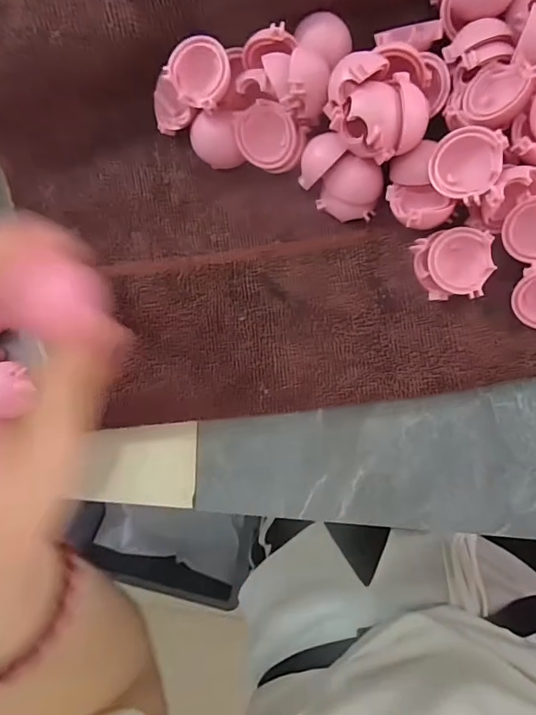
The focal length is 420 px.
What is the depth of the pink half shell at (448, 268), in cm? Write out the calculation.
Edge pixels: (413, 264), (495, 264)
Physical size ≈ 3.8 cm
Size in the image = 495 - 413 = 82 px
Distance from the camera = focal length * physical size / size in the image = 420 * 3.8 / 82 = 19.5 cm
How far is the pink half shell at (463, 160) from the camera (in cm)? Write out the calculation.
Edge pixels: (428, 165), (503, 165)
Physical size ≈ 3.2 cm
Size in the image = 503 - 428 = 75 px
Distance from the camera = focal length * physical size / size in the image = 420 * 3.2 / 75 = 17.9 cm
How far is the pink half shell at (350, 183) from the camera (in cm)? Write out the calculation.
Edge pixels: (369, 160), (338, 221)
Physical size ≈ 3.3 cm
Size in the image = sqrt((369 - 338)^2 + (221 - 160)^2) = 68 px
Distance from the camera = focal length * physical size / size in the image = 420 * 3.3 / 68 = 20.4 cm
